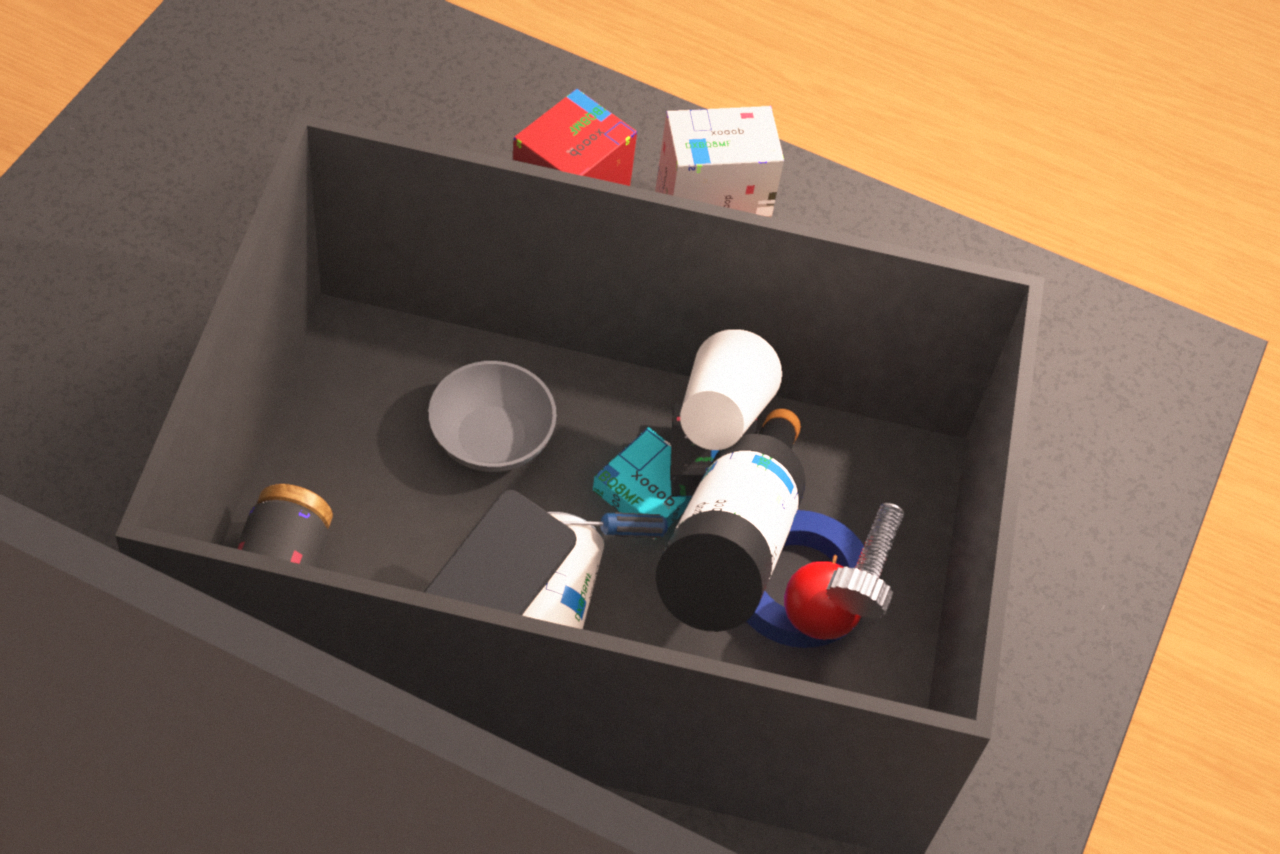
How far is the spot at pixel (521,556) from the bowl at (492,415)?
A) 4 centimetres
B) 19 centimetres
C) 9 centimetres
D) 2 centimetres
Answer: B) 19 centimetres
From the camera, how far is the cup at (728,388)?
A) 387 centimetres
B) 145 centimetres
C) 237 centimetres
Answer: B) 145 centimetres
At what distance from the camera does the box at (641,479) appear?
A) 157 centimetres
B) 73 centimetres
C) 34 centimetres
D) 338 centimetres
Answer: A) 157 centimetres
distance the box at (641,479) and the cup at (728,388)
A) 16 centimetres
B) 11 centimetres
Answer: A) 16 centimetres
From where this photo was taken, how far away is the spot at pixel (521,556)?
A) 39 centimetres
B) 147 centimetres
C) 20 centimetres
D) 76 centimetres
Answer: B) 147 centimetres
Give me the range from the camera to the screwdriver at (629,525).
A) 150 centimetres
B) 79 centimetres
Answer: A) 150 centimetres
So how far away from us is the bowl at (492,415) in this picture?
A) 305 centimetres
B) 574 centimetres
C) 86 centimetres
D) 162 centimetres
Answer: D) 162 centimetres
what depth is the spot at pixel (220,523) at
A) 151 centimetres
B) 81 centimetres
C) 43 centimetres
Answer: A) 151 centimetres
